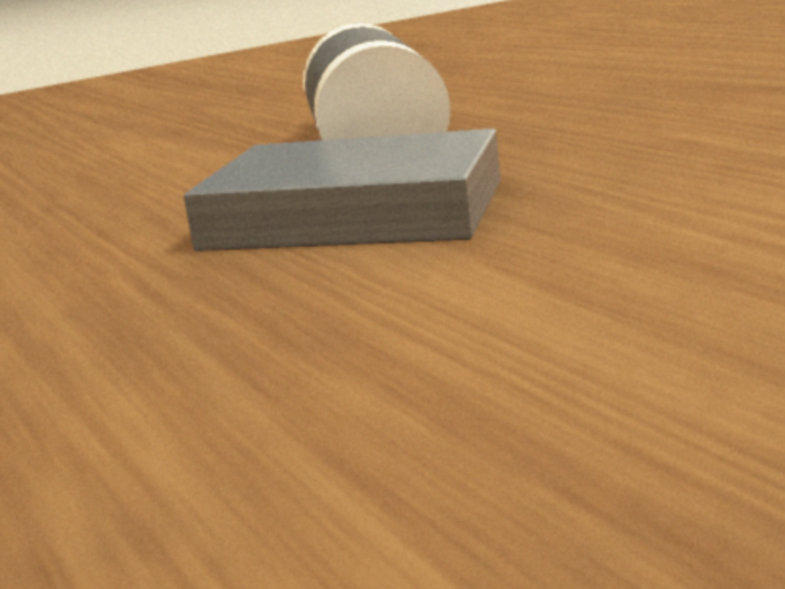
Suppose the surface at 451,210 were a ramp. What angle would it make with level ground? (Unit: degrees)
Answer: Approx. 90 deg.
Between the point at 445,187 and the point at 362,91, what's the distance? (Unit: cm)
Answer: Approx. 10 centimeters.
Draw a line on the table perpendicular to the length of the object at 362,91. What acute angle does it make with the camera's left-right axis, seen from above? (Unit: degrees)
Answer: Approx. 5 deg.
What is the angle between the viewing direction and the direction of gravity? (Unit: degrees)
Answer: Approx. 70 deg.
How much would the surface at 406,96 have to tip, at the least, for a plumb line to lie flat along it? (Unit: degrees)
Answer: Approx. 0 deg.
